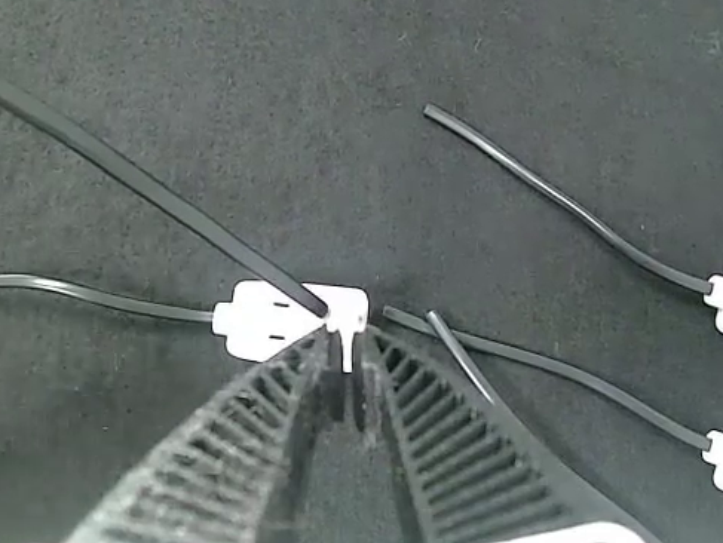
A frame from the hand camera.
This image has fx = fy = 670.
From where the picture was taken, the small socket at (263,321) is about 0.245 m away.
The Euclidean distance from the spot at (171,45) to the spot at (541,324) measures 0.189 m.
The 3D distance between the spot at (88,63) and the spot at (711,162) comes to 0.259 m.
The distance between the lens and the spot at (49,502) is 0.253 m.
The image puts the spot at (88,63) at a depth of 0.283 m.
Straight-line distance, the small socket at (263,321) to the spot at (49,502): 0.102 m.
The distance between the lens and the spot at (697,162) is 0.268 m.
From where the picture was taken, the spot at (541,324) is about 0.259 m away.
